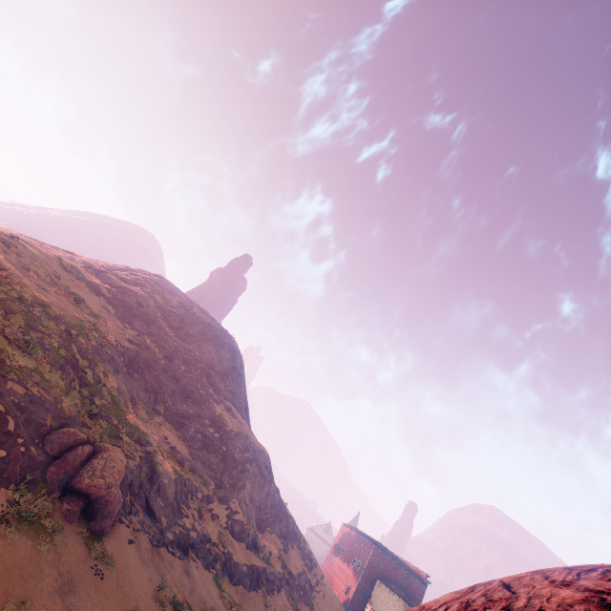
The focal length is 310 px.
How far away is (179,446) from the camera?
99.0ft

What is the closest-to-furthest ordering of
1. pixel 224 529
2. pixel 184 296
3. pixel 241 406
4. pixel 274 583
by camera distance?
pixel 224 529, pixel 274 583, pixel 241 406, pixel 184 296

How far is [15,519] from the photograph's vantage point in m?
12.2

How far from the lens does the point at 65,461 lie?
15500 mm

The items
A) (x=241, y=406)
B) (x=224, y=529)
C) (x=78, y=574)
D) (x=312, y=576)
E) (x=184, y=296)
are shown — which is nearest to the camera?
(x=78, y=574)

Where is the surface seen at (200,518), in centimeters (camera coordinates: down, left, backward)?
(1756, 860, -2514)

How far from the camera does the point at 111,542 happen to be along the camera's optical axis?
620 inches

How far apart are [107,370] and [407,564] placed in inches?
2810

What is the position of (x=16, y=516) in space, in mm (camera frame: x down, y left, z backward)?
(8452, 11543, -12211)

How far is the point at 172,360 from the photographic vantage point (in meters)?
40.1

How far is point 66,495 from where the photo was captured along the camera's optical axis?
15.0 metres

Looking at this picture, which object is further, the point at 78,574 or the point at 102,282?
the point at 102,282

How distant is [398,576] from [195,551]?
52118mm

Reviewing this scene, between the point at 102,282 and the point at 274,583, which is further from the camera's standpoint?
the point at 102,282

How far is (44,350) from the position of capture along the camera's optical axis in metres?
19.5

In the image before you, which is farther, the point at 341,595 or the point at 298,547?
the point at 341,595

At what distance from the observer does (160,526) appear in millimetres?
20203

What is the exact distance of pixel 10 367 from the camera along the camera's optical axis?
15805mm

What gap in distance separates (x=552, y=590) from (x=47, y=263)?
40614 millimetres

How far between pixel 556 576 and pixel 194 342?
48105 mm

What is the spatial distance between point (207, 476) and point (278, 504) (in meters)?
18.8

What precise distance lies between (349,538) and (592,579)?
70872 mm

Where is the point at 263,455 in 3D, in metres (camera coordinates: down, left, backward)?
(21.72, 6.00, -44.12)
